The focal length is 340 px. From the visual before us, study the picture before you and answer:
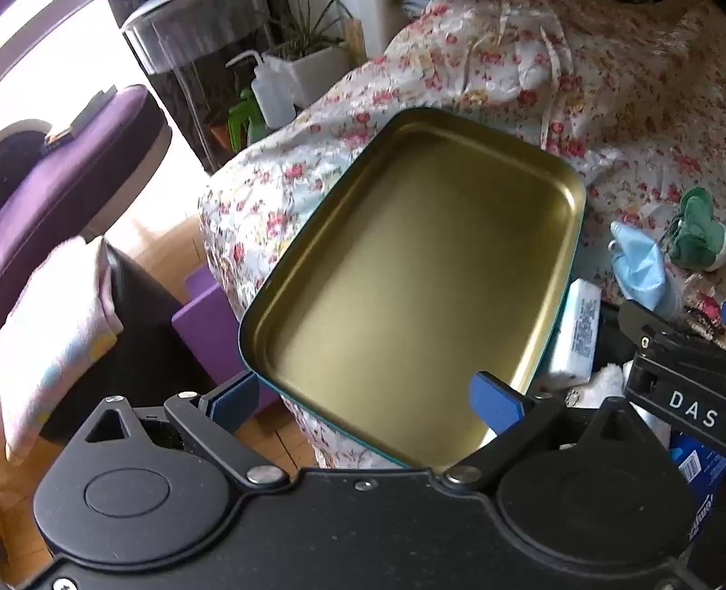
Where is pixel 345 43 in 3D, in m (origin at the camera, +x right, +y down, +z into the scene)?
(-0.037, -0.438, 0.468)

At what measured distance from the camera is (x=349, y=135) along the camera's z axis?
0.345 m

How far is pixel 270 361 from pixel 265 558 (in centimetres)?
22.5

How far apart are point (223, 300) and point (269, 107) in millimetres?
357

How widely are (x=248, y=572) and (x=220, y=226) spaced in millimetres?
372

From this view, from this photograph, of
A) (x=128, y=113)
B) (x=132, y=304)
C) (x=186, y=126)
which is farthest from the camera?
(x=186, y=126)

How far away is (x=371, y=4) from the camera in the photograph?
360 millimetres

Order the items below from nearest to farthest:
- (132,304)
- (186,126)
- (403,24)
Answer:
1. (403,24)
2. (132,304)
3. (186,126)

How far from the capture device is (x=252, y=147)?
0.364 metres

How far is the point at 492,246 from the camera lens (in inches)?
10.68

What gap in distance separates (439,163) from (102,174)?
638 mm

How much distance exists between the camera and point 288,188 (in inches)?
12.94

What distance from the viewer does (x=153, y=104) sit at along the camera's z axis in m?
0.592

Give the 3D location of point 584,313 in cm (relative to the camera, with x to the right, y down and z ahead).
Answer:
(15.3, 1.3, 20.2)

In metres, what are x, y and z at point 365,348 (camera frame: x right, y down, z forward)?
(0.000, 0.040, 0.254)

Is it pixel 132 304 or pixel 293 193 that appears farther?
pixel 132 304

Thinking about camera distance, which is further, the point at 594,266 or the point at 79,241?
the point at 79,241

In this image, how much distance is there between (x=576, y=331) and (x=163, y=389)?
1.757 feet

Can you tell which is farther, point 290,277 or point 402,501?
point 290,277

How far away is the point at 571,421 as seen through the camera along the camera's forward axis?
0.262ft

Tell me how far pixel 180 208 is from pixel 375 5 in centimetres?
80.5

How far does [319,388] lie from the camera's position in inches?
9.71

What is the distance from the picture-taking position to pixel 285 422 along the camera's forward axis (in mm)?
600
